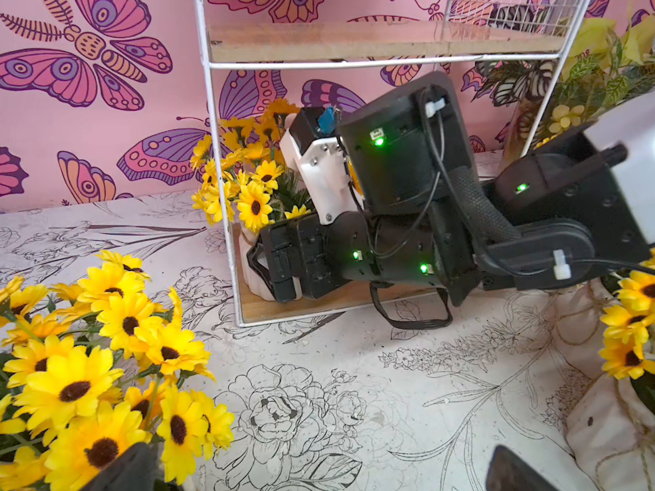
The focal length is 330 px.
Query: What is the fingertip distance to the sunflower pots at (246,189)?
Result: 26.9 centimetres
